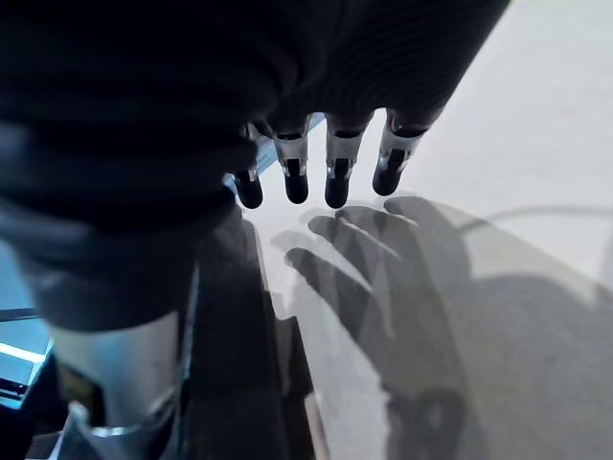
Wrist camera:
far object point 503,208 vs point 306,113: Point 503,208.
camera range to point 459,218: 128 millimetres.
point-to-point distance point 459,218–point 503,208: 16 millimetres.
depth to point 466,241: 120 millimetres.
